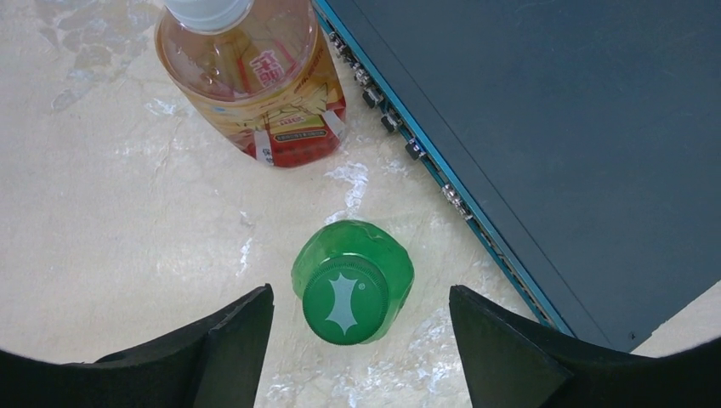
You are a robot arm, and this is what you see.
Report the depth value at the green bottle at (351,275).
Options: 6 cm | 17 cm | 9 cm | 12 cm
12 cm
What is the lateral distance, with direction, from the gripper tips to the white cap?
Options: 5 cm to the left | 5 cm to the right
5 cm to the left
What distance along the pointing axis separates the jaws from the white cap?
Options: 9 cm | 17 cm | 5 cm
5 cm
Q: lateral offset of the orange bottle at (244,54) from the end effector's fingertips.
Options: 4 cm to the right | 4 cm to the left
4 cm to the left
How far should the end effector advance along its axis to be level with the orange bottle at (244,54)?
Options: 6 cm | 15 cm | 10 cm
6 cm
